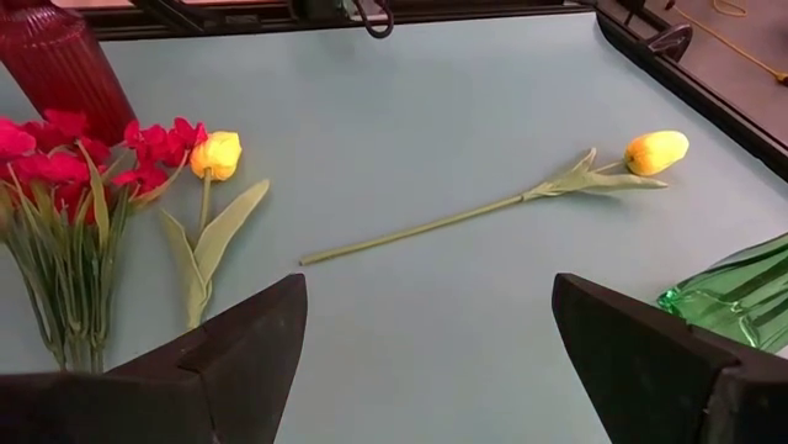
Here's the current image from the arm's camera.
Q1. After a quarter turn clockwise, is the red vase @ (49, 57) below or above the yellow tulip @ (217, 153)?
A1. above

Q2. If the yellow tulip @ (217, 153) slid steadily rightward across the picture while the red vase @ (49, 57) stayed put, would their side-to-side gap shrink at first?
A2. no

